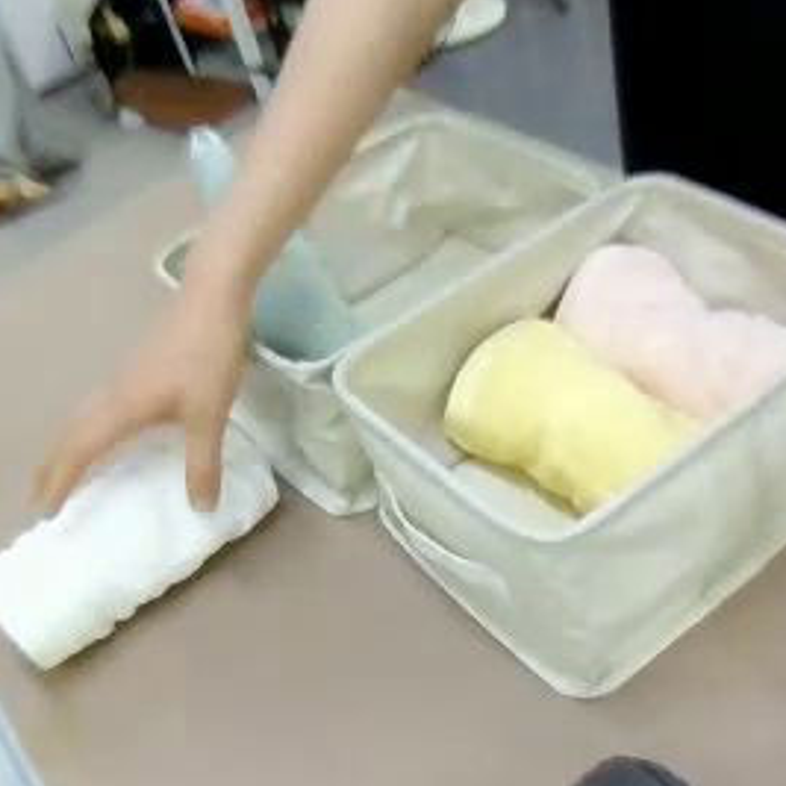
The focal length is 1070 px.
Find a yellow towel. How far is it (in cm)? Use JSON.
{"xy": [534, 407], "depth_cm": 64.9}
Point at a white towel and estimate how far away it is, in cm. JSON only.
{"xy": [131, 540], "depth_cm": 68.5}
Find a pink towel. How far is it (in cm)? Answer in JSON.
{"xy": [693, 357], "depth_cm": 64.8}
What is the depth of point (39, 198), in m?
3.132
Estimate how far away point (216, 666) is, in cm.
68.2
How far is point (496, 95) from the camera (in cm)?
292.9
